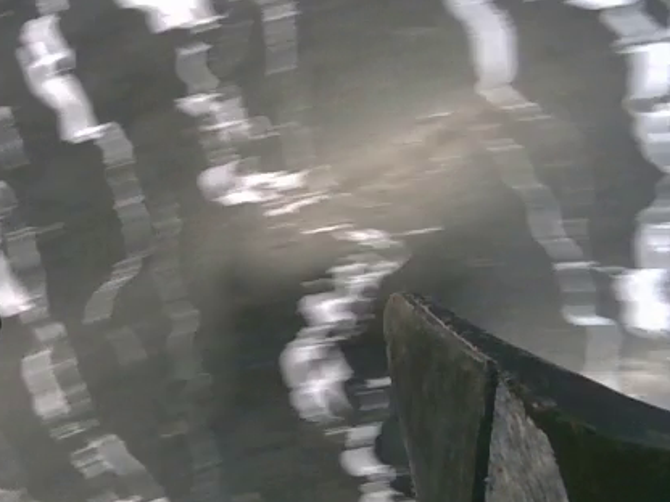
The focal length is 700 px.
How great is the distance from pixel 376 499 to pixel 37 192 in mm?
166

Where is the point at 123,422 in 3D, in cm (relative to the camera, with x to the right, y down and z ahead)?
(-7.9, 6.4, 25.4)

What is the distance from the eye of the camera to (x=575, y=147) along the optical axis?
0.231m

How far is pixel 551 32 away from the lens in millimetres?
230

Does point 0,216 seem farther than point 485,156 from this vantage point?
Yes

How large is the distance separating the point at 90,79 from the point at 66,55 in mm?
14

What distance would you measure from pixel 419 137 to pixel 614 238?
6.7cm

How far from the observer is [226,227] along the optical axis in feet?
0.805

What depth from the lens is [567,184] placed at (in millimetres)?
232

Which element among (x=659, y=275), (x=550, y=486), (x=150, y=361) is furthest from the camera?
(x=150, y=361)

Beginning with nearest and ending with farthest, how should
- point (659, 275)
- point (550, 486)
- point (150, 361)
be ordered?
point (550, 486)
point (659, 275)
point (150, 361)

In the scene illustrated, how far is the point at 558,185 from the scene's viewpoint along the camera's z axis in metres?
0.232

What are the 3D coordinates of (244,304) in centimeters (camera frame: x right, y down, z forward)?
(-3.3, 1.9, 24.6)

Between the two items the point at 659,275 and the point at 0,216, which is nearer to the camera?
the point at 659,275

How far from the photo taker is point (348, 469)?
245mm

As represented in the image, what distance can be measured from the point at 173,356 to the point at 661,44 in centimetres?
18.8

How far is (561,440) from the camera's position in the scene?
0.268 ft

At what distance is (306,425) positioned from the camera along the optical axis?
0.246 m

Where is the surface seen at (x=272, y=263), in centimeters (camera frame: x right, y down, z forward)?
(-2.2, 0.4, 24.4)

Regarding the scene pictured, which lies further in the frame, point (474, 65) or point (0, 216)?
point (0, 216)

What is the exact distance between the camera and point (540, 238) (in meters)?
0.234

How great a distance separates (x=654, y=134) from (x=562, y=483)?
0.571 ft

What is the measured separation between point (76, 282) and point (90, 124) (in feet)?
0.196
